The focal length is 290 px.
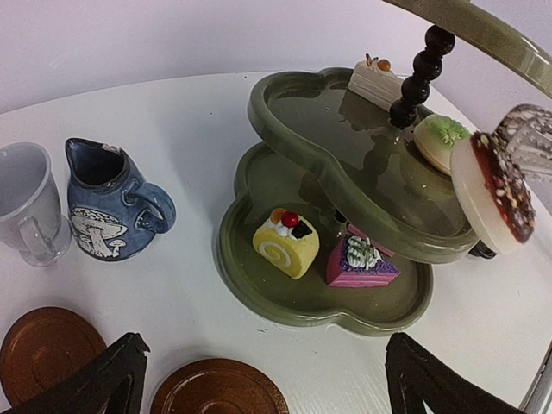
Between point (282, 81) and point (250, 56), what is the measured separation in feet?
1.088

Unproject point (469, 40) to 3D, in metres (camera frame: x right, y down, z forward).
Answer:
(0.088, -0.071, 0.095)

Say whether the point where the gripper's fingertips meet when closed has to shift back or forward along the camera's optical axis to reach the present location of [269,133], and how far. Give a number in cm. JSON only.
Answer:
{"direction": "forward", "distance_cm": 10.2}

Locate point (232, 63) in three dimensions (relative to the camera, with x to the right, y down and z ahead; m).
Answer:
(-0.069, -0.266, 0.524)

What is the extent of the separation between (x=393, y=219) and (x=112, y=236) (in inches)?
8.72

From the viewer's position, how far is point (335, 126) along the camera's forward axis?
233 mm

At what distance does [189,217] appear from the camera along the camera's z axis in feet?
0.998

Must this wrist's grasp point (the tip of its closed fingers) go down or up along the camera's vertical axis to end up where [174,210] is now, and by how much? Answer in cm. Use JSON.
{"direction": "up", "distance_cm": 4.6}

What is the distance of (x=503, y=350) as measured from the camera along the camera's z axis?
270 mm

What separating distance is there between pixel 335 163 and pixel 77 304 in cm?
24.7

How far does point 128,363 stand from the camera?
0.080 meters

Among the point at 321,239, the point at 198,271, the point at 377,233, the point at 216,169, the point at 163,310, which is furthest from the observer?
the point at 216,169

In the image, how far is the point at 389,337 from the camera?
10.33 inches

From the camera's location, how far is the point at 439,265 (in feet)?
1.103

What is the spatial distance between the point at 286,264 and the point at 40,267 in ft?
0.808

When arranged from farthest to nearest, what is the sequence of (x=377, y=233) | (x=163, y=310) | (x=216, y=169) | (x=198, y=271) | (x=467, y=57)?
(x=467, y=57) → (x=216, y=169) → (x=198, y=271) → (x=163, y=310) → (x=377, y=233)

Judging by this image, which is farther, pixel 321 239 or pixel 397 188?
pixel 321 239

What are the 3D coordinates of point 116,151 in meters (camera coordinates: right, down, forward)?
(-0.133, -0.044, 0.232)

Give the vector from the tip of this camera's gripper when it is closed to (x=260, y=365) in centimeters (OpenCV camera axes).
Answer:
(-0.6, 8.7, 13.2)

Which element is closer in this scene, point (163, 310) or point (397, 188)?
point (397, 188)

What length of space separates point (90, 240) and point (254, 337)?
17.0cm

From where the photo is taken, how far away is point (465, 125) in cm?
65.9

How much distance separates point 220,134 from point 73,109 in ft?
0.788

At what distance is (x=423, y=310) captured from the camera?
10.93 inches

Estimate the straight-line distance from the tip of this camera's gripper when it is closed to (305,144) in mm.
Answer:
131

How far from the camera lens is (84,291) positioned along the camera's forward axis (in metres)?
0.227
